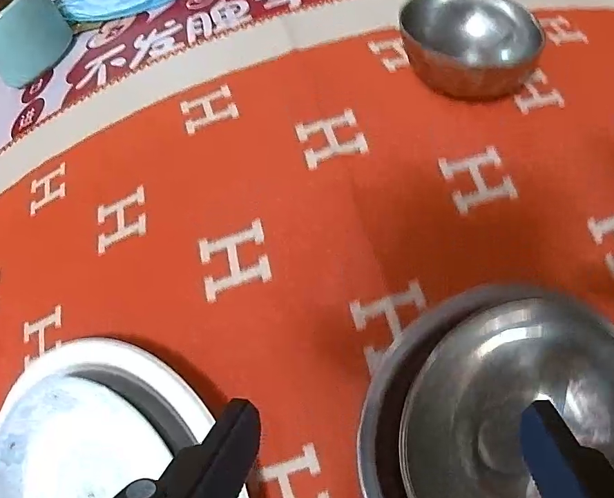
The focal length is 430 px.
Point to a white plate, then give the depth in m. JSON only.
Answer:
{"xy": [77, 450], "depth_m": 0.225}

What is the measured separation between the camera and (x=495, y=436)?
0.162 meters

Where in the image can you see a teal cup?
(25, 33)

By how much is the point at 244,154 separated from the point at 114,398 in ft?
0.639

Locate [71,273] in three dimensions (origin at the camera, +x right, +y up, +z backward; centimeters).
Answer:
(-19.0, -1.4, -30.2)

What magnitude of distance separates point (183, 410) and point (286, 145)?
196 mm

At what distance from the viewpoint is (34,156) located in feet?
1.251

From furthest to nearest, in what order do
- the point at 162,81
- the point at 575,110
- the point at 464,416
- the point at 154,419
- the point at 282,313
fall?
the point at 162,81
the point at 575,110
the point at 282,313
the point at 154,419
the point at 464,416

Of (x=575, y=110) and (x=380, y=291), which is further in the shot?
(x=575, y=110)

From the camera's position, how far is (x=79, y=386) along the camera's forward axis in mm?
217

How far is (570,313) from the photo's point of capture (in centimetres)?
16.7

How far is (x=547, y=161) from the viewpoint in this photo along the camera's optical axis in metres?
0.270

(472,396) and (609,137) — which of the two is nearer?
(472,396)

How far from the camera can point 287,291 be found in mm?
261

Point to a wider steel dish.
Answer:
(513, 436)

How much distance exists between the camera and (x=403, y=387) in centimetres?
17.8

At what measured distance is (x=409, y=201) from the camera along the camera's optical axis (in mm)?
274

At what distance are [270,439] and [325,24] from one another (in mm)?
364

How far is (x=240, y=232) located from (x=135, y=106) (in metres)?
0.199

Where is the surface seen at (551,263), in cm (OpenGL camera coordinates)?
(15.3, -0.7, -23.7)
